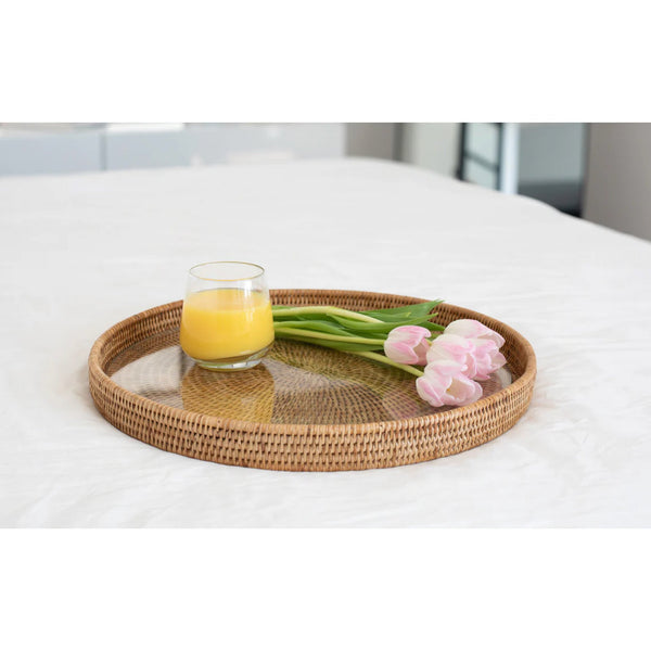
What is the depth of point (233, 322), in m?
0.97
